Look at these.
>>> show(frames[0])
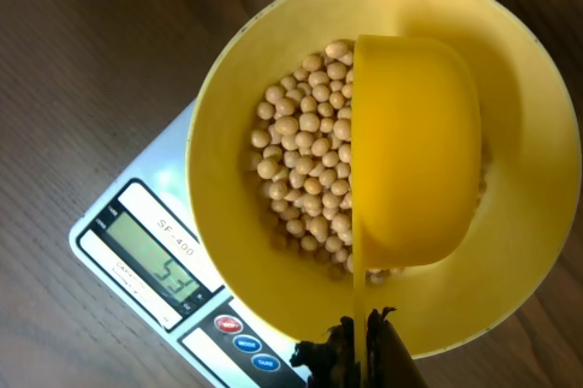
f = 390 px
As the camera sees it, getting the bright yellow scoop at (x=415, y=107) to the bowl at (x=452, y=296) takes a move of 2.3 cm to the right, 5.4 cm down and 5.8 cm forward.
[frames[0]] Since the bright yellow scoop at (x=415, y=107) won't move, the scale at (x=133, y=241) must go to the right in the image to meet it.
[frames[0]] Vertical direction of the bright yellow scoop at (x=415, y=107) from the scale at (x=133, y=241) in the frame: up
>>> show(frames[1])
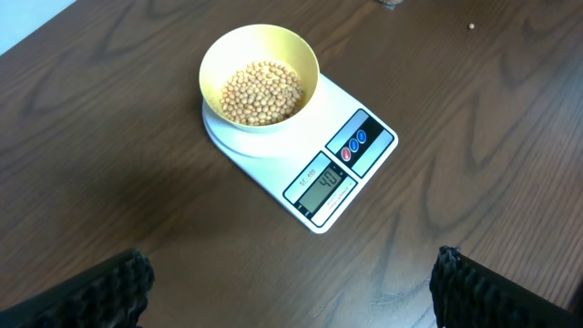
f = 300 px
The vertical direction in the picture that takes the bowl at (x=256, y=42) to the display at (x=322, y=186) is down.
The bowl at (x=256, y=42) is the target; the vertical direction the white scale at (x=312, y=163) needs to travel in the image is up.
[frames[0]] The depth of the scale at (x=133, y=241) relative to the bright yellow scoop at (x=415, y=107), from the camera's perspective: farther.
